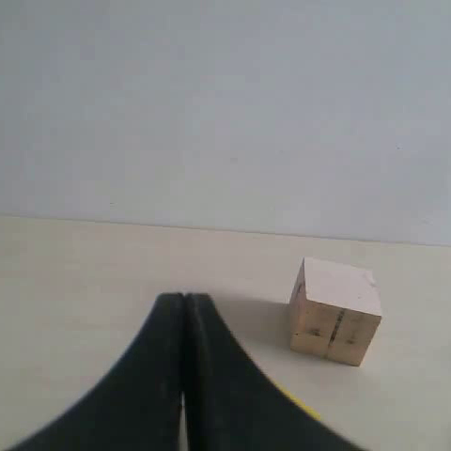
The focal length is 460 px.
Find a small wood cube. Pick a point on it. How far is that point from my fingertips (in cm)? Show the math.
Where the fingertips would meet: at (189, 328), depth ≈ 12.0 cm
Small wood cube: at (334, 303), depth ≈ 49.1 cm
Forward = object depth − fingertip depth = 49.1 − 12.0 = 37.1 cm
Right of the fingertips ≈ 15.8 cm
Down from the fingertips ≈ 7.2 cm
Straight-line distance = √(forward² + right² + down²) = √(37.1² + 15.8² + 7.2²) = 41.0 cm
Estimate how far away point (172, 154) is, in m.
0.650
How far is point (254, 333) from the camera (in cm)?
54.7
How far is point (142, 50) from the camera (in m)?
0.573
